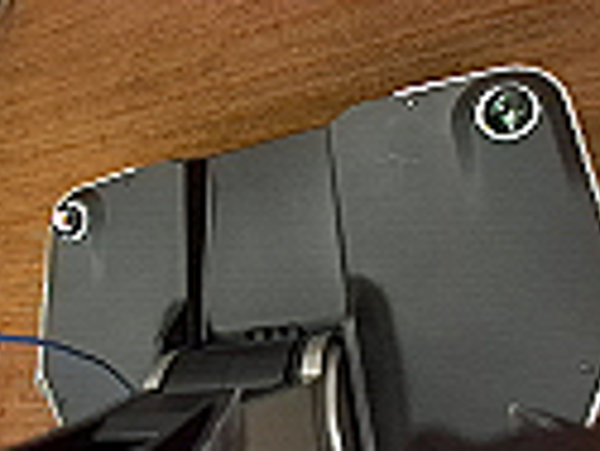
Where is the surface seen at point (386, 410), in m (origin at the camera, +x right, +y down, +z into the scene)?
(0.076, 0.162, 0.379)

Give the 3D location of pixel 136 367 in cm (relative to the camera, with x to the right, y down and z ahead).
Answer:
(-18.7, 16.3, 50.0)

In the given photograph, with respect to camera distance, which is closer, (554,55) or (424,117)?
(424,117)

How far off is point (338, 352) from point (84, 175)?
72.4cm

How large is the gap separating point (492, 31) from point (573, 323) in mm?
404

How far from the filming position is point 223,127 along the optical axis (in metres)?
0.706

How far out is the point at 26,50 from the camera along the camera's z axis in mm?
914

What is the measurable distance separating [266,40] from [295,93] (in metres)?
0.130

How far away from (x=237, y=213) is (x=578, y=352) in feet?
1.250

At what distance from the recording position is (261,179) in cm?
54.9

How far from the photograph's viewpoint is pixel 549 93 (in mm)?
397

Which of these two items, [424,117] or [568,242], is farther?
[424,117]

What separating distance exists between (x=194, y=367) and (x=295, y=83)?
46.1 centimetres

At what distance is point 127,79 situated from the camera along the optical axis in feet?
2.699

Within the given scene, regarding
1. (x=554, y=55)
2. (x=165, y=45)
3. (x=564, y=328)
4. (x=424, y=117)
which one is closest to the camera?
(x=564, y=328)

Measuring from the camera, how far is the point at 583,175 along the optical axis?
14.91 inches

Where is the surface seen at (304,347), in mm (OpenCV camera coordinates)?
(4, 100, 354)

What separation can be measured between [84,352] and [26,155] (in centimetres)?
64.7

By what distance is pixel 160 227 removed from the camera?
0.534 meters

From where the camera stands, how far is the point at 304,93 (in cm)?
66.3

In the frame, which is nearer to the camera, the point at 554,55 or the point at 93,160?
the point at 554,55

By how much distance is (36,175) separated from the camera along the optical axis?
908mm

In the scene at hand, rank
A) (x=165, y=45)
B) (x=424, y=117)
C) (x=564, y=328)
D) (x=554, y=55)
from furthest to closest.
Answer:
(x=165, y=45), (x=554, y=55), (x=424, y=117), (x=564, y=328)
